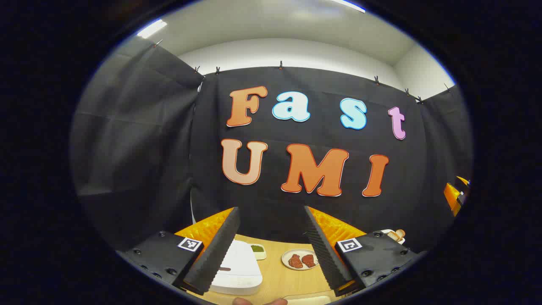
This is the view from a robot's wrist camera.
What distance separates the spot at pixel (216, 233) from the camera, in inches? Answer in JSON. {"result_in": 3.5}
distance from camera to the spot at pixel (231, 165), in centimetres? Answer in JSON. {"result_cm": 86.5}
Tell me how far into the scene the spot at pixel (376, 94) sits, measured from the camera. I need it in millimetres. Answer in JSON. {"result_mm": 665}
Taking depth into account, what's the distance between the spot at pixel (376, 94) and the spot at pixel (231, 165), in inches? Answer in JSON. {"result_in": 47.0}
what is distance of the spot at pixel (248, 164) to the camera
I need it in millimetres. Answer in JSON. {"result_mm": 824}
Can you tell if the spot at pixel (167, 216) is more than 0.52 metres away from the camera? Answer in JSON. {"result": true}
